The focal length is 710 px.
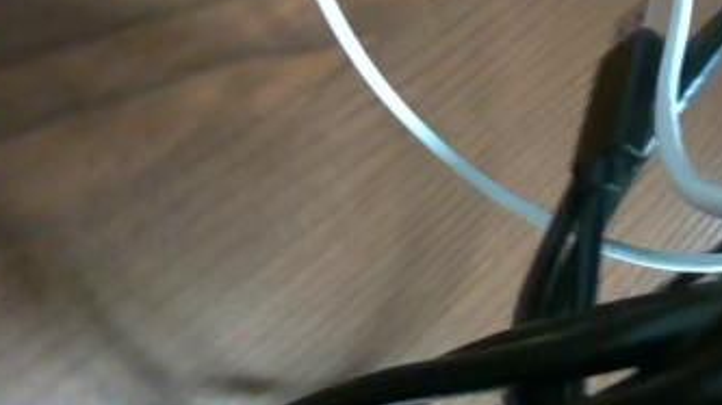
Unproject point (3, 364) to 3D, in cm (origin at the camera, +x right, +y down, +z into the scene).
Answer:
(-7.2, 3.4, 16.0)

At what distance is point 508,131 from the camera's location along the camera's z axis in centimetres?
22.7

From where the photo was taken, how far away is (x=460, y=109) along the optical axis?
219mm

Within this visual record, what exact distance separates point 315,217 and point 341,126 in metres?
0.027

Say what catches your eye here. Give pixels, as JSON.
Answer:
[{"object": "black cable", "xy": [668, 364]}, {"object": "black plug", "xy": [619, 92]}, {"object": "white cable", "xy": [376, 83]}]

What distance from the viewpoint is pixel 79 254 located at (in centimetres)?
16.9

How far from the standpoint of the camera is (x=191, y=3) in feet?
0.609

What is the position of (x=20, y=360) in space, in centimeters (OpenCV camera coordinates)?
(-7.0, 3.3, 16.2)

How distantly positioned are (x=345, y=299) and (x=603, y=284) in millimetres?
100

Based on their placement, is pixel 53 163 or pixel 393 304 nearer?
pixel 53 163

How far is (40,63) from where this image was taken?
0.170m

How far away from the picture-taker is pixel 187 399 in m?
0.175

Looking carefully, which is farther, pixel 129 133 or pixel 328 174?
pixel 328 174

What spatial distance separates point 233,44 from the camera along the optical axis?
18.9 cm

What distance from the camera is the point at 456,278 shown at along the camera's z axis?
8.33 inches

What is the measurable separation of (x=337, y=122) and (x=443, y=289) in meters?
0.058

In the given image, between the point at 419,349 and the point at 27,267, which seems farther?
the point at 419,349
